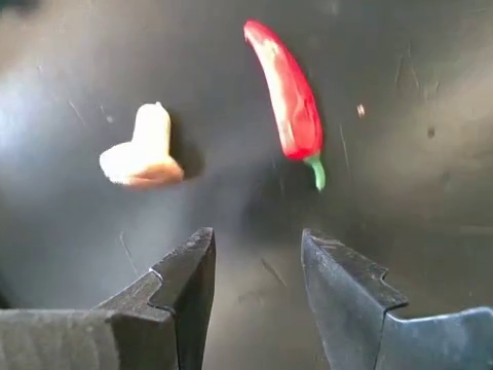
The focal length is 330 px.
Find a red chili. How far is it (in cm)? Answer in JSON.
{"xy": [290, 91], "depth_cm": 11.4}
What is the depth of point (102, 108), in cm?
14.5
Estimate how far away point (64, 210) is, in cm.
15.3
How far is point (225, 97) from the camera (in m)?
0.132
